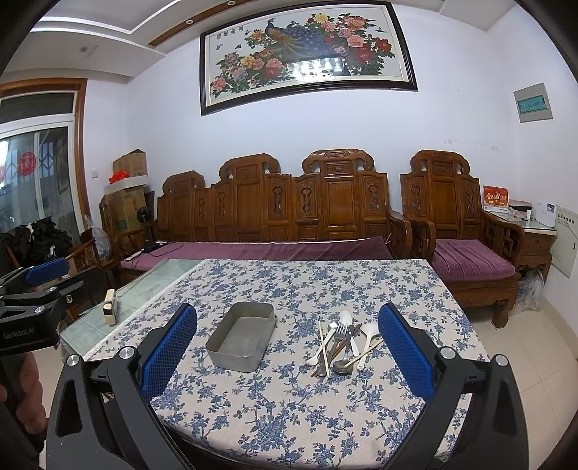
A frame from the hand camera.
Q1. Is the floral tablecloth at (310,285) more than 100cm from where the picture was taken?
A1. No.

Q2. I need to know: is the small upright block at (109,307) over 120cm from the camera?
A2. No.

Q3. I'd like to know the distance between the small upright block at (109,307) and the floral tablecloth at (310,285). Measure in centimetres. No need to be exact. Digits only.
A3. 73

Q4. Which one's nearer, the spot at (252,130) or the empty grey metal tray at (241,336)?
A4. empty grey metal tray at (241,336)

